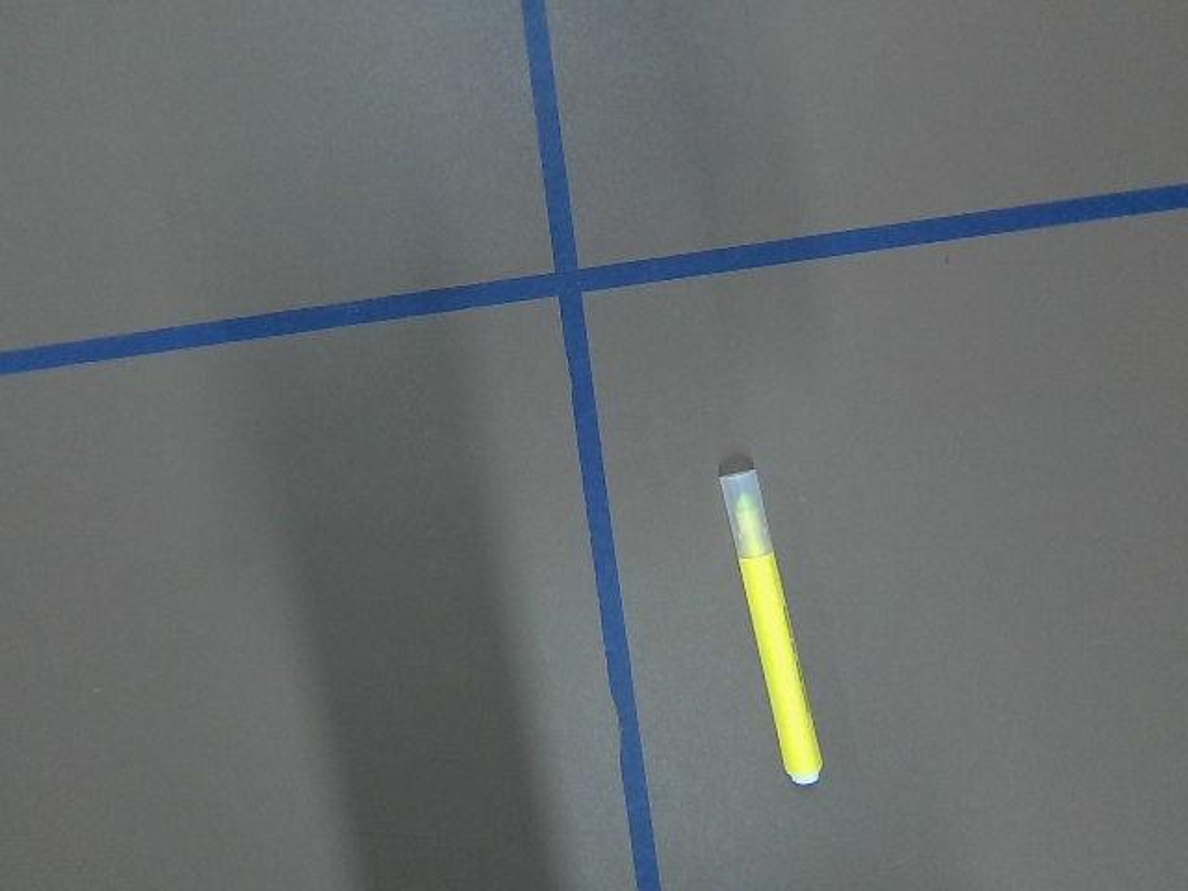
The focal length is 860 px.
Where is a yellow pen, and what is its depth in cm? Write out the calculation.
Pixel: (739, 487)
Edges: (737, 474), (807, 783)
Size in the image = √((807 − 737)² + (783 − 474)²) = 317 px
Physical size ≈ 13.3 cm
Distance from the camera = focal length × physical size / size in the image = 860 × 13.3 / 317 = 36.1 cm
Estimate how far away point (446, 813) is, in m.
0.376
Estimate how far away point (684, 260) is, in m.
0.366
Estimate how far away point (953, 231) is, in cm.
36.2
